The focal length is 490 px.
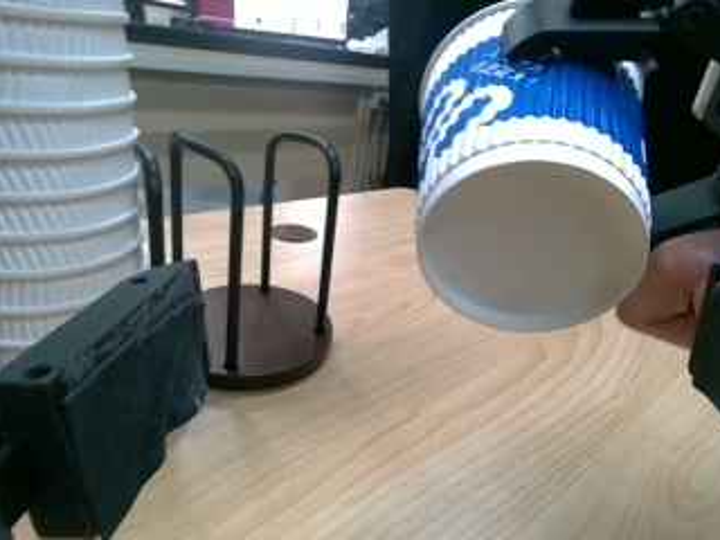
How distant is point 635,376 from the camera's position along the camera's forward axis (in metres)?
0.34

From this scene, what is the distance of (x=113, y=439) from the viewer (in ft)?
0.22

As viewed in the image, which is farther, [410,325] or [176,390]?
[410,325]

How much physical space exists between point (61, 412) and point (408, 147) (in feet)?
5.18

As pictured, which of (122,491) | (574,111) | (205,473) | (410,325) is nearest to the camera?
(122,491)

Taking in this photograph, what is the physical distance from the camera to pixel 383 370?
0.31m

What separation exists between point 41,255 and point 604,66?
0.20m

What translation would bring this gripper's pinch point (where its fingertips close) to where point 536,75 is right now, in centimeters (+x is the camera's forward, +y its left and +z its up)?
(1.0, -2.6, 5.6)

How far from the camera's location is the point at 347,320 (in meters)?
0.36

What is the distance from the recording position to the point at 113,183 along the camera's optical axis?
201 mm

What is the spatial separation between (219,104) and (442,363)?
4.803 feet

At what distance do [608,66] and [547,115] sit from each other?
37mm

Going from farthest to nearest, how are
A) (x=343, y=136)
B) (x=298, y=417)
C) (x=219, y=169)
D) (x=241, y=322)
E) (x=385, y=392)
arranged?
(x=343, y=136)
(x=219, y=169)
(x=241, y=322)
(x=385, y=392)
(x=298, y=417)

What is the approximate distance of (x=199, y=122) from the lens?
1.56 metres

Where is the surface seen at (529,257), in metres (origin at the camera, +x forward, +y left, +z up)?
(0.117, -0.042, 0.003)

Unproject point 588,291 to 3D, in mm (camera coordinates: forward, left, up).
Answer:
(119, -58, -5)

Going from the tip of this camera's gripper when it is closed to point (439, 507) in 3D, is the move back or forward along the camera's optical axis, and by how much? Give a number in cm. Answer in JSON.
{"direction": "forward", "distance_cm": 11.1}

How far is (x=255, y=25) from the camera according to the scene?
6.121 feet

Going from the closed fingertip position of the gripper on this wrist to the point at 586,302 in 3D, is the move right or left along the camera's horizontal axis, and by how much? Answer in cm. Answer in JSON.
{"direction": "right", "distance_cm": 3.9}

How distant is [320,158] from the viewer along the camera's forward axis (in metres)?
1.89

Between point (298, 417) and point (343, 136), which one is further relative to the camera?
point (343, 136)

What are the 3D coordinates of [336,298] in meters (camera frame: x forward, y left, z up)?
(0.389, 0.018, -0.022)

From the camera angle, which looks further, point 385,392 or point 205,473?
point 385,392

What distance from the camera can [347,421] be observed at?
0.875ft

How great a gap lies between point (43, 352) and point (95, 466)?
0.61 inches

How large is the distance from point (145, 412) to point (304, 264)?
36.7 centimetres

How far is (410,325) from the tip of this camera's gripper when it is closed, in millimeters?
258
